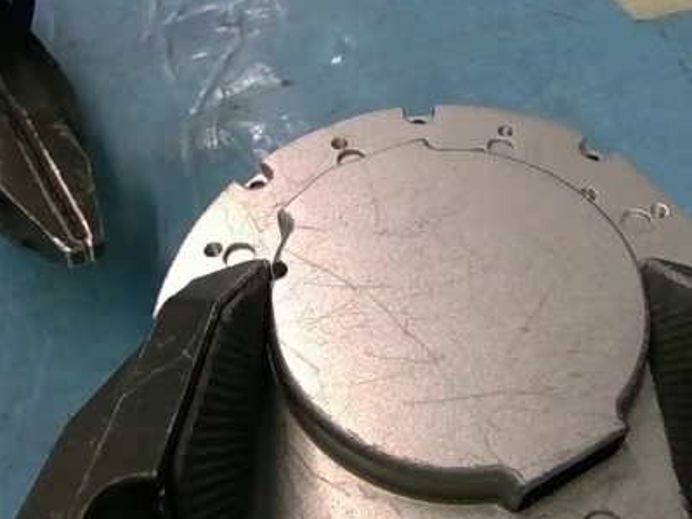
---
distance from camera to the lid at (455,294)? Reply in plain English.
Somewhere near 3.8in.
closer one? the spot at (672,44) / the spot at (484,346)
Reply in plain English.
The spot at (484,346), it seems.
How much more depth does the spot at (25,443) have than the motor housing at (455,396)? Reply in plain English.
It's 2.4in deeper.
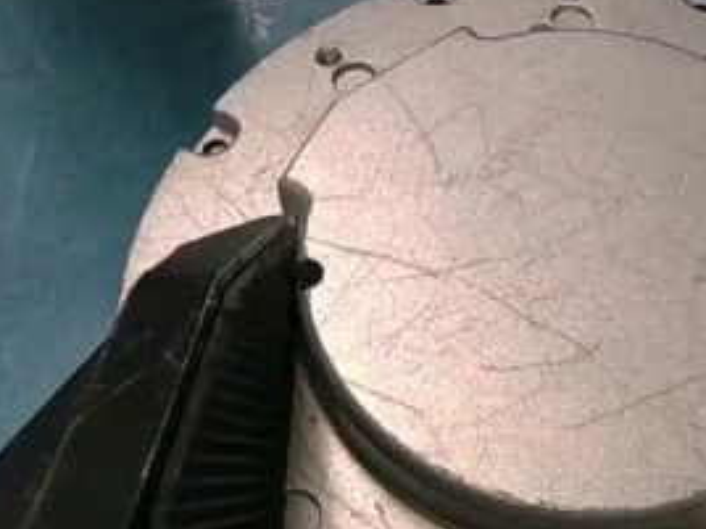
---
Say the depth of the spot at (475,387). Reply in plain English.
Roughly 3.6in.
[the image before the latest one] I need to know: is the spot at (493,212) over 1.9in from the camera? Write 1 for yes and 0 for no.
1
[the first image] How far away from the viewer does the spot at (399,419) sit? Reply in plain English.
Roughly 3.4in from the viewpoint.
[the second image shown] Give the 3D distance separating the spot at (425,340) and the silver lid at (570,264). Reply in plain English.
approx 0.6in
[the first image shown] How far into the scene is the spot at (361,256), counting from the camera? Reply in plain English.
About 4.0in.
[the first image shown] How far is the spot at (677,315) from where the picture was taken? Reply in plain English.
I'd say 3.5in.
